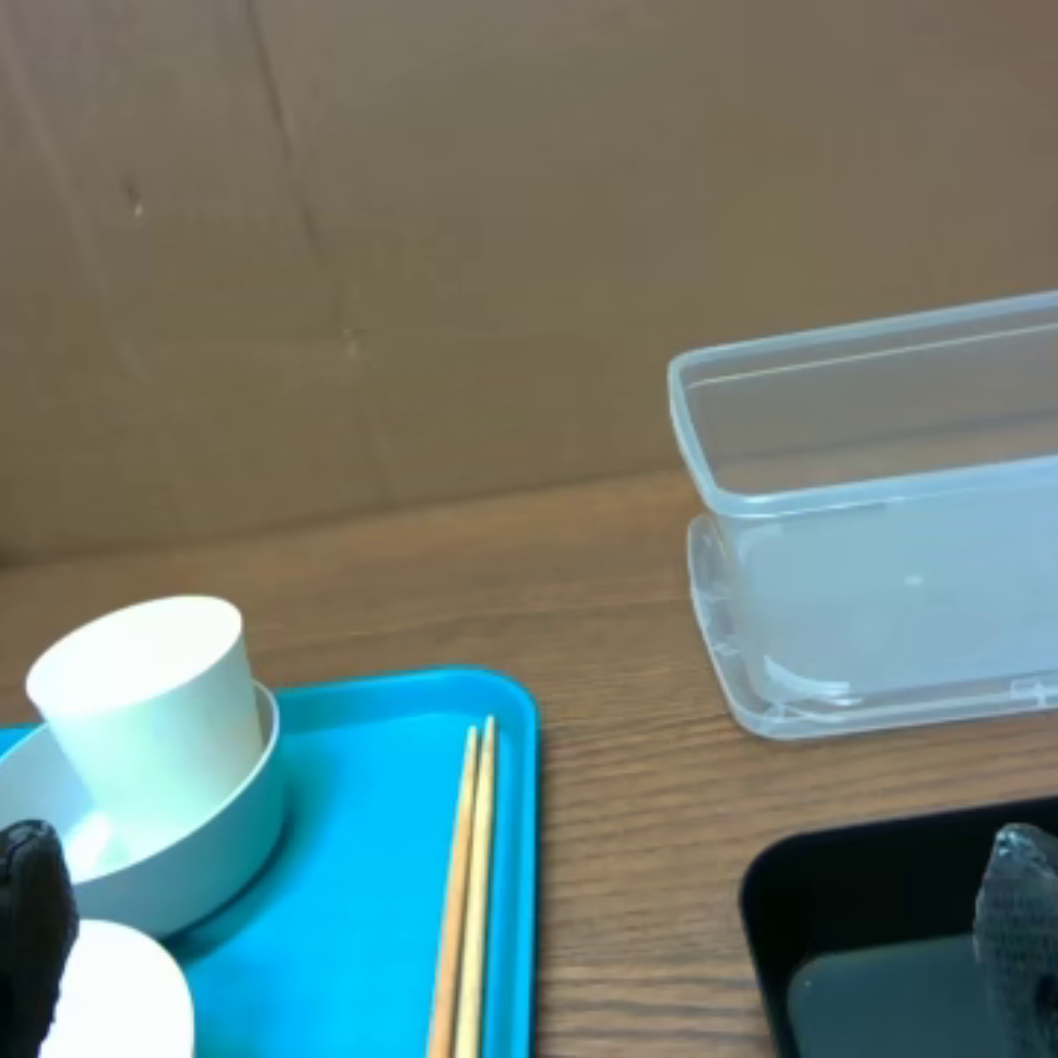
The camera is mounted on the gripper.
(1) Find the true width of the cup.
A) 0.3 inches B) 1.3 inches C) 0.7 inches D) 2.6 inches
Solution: D)
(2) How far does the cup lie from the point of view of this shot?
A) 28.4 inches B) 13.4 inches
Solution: B)
